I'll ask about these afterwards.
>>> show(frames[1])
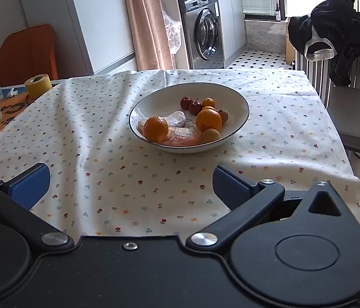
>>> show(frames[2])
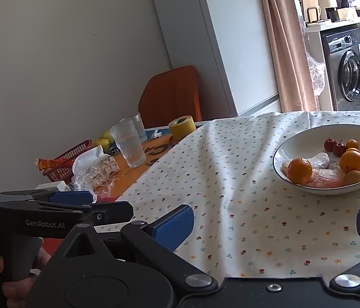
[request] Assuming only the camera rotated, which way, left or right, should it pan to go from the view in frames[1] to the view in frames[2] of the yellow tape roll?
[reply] left
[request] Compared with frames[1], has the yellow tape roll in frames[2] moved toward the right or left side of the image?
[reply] right
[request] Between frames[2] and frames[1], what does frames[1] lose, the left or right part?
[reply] left
